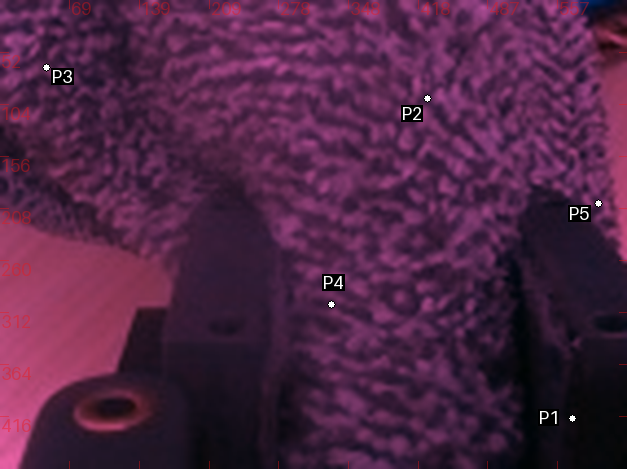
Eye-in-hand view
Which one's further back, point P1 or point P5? point P5
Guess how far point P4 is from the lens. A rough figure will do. about 3 inches
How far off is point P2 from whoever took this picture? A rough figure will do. about 4 inches
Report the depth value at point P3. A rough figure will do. about 4 inches
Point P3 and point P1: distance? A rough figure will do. about 2 inches
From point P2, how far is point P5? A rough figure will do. about 1 inch
